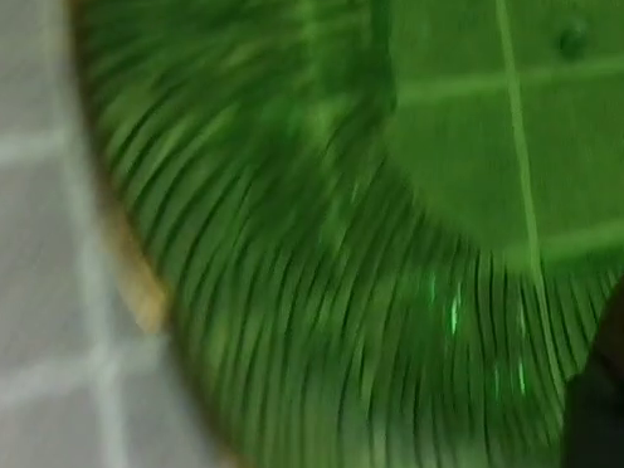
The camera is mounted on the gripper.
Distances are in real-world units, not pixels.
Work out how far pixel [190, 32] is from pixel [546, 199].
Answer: approx 9.8cm
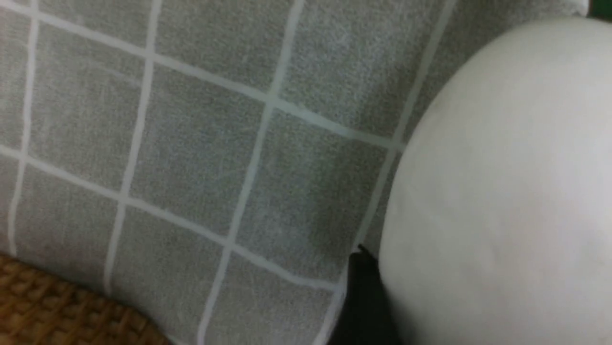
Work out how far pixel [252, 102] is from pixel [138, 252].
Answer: approx 6.7cm
